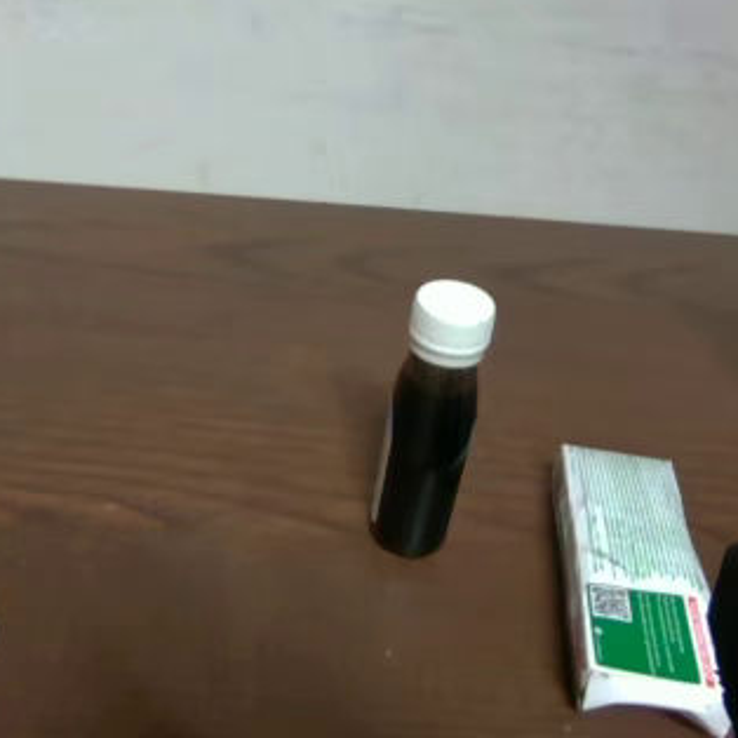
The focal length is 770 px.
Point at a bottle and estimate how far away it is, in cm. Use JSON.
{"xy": [433, 410], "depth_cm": 28.1}
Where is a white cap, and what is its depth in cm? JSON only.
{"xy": [454, 304], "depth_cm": 27.1}
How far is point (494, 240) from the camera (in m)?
0.584
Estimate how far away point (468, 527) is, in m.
0.331
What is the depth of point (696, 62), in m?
0.563
